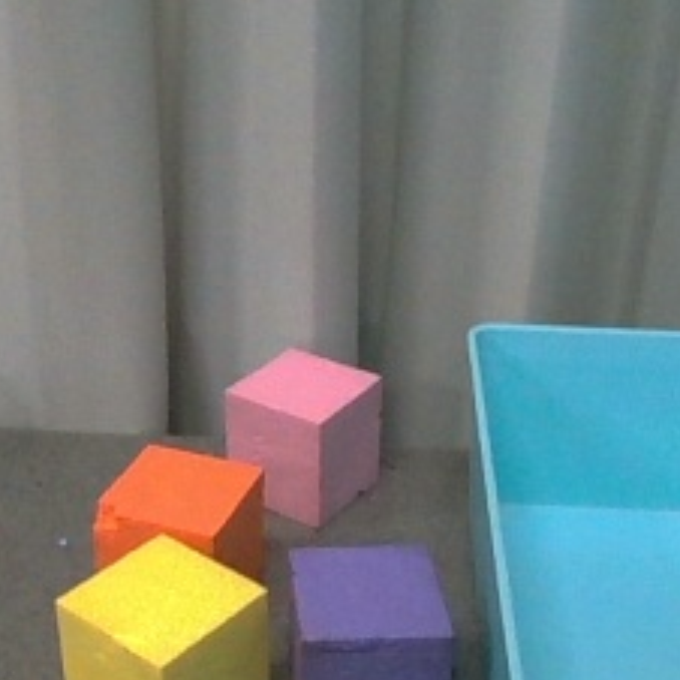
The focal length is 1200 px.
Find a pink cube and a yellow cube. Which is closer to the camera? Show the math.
Pink cube: pixel (302, 416), depth ≈ 60.0 cm
Yellow cube: pixel (160, 639), depth ≈ 44.8 cm
Comparison: 44.8 < 60.0
Closer: yellow cube
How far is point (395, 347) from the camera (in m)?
0.713
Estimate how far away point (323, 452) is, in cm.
60.7
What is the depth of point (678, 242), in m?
0.676
